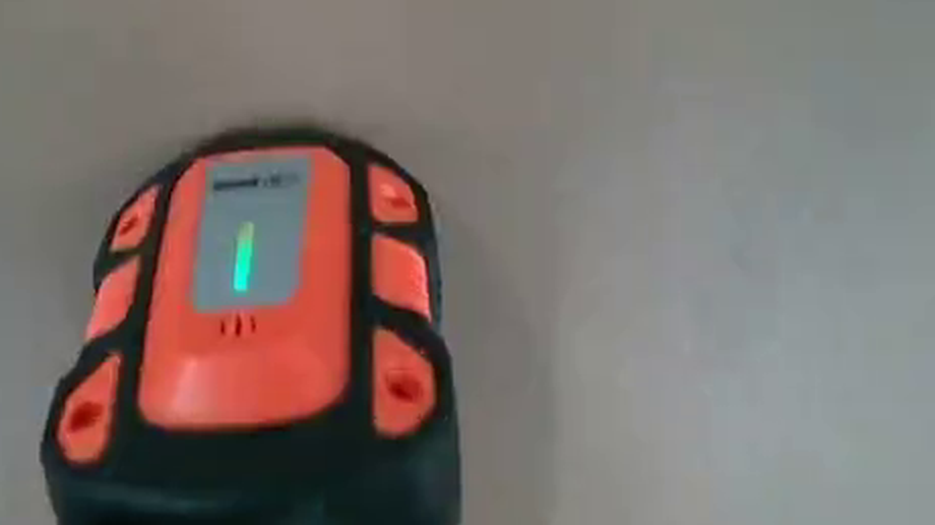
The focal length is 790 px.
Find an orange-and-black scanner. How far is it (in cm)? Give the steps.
Location: (255, 442)
Opposite edges: (43, 451), (458, 451)
Span in pixels = 458 − 43 = 415 px
Physical span ≈ 6.2 cm
Depth = focal length × physical span ÷ span in pixels = 790 × 6.2 ÷ 415 = 11.8 cm
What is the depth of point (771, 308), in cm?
19.0
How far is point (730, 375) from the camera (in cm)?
19.5
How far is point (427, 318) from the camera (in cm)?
13.6
